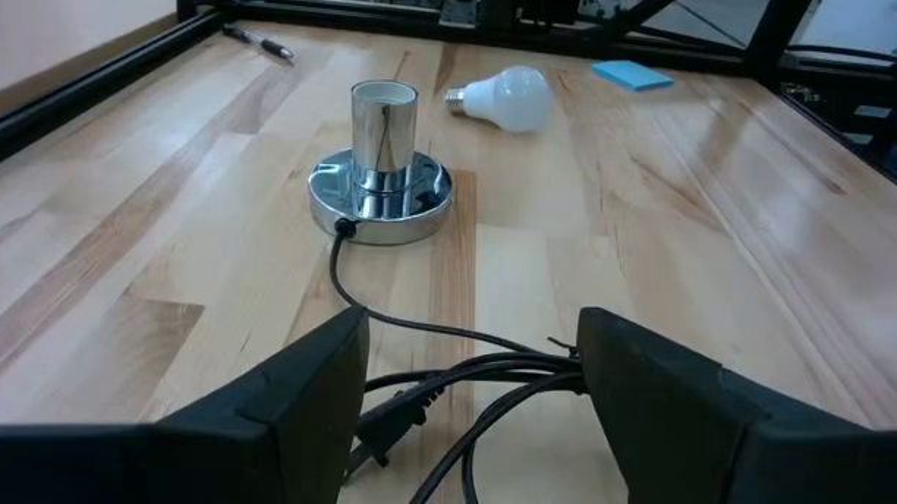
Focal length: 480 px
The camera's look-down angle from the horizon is 39°.
